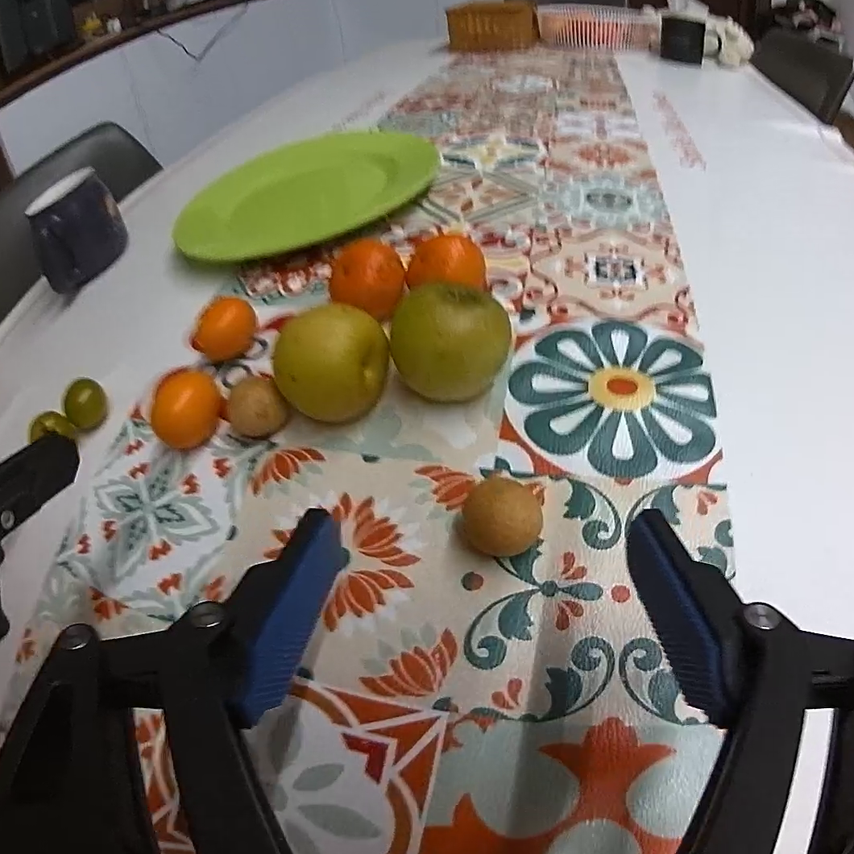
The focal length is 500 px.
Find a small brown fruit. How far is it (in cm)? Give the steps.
Location: (500, 521)
Edges: (465, 500), (538, 536)
Size in pixels = √((538 − 465)² + (536 − 500)²) = 81 px
Physical size ≈ 2.7 cm
Depth = focal length × physical size / size in pixels = 500 × 2.7 / 81 = 16.7 cm
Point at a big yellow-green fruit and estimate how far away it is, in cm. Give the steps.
Location: (451, 332)
Edges: (391, 342), (510, 342)
Size in pixels = 510 − 391 = 119 px
Physical size ≈ 4.7 cm
Depth = focal length × physical size / size in pixels = 500 × 4.7 / 119 = 19.7 cm
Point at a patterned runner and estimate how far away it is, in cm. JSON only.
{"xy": [482, 714], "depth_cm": 12.7}
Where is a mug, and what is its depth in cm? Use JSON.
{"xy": [80, 234], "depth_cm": 30.5}
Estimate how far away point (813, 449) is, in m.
0.181
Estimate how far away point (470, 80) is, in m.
0.628
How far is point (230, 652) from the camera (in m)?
0.065
